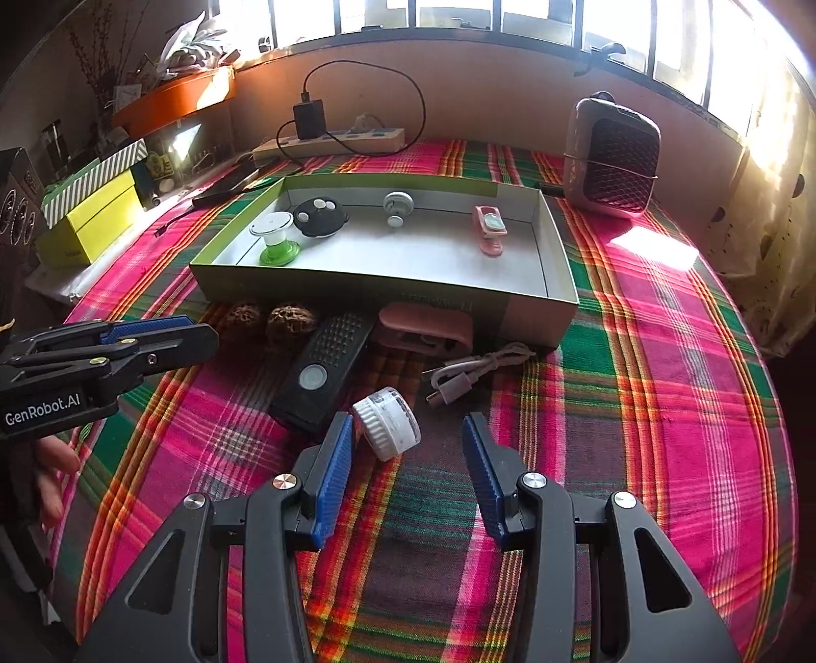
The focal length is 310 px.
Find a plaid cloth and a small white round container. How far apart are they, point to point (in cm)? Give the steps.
Plaid cloth: at (656, 399), depth ≈ 14.0 cm
Small white round container: at (386, 417), depth ≈ 11.7 cm
Difference across the image ≈ 15.6 cm
Depth difference = 14.0 - 11.7 = 2.3 cm
Distance = sqrt(difference across the image^2 + depth difference^2) = sqrt(15.6^2 + 2.3^2) = 15.8 cm
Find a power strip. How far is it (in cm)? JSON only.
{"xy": [372, 141], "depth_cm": 39.2}
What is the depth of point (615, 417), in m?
0.137
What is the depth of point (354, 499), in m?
0.119
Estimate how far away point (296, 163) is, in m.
0.407
